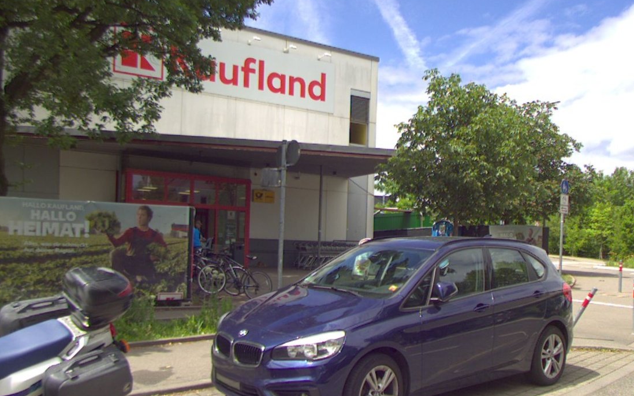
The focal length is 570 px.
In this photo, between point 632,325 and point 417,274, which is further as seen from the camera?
point 632,325

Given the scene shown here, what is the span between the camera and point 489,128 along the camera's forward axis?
17.8m

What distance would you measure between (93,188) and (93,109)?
14.5 metres

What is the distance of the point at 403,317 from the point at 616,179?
64.4 metres

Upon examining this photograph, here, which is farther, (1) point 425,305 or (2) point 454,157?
(2) point 454,157

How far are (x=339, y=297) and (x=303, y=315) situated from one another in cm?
37

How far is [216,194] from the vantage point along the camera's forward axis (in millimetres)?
27452

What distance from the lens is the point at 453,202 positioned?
17573 mm

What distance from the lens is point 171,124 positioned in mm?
24519

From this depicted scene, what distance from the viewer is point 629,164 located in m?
63.4

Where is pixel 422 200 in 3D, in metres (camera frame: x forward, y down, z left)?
(19.97, 0.09, -3.69)

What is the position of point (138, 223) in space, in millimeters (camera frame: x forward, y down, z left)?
(11313, 492, 3500)

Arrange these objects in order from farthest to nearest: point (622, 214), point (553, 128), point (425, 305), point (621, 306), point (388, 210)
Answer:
1. point (622, 214)
2. point (388, 210)
3. point (553, 128)
4. point (621, 306)
5. point (425, 305)

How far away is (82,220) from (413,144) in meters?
11.5

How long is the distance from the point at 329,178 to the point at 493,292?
22589 millimetres

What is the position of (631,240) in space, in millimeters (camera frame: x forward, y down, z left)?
(47818, 3446, -26613)

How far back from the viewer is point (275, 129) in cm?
2681

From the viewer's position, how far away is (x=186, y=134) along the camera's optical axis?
2113cm

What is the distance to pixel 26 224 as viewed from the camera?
10.4 meters

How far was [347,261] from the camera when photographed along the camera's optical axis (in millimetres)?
6069

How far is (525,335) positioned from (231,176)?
1887 centimetres

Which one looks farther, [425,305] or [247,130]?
[247,130]

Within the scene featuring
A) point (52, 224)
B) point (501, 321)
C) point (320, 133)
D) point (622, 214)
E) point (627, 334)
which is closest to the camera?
point (501, 321)
